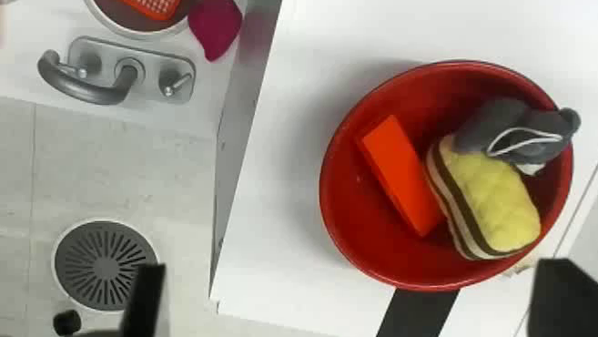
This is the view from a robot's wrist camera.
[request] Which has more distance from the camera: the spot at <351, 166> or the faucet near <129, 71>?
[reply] The faucet near <129, 71>.
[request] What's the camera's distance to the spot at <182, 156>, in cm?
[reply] 137.8 cm.
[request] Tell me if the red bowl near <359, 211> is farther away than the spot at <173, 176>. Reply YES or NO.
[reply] NO.
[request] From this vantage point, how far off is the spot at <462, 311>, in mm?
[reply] 545 mm.
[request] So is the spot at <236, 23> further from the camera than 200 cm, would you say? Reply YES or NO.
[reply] NO.
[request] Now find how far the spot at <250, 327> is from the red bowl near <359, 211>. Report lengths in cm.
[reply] 114.6 cm.
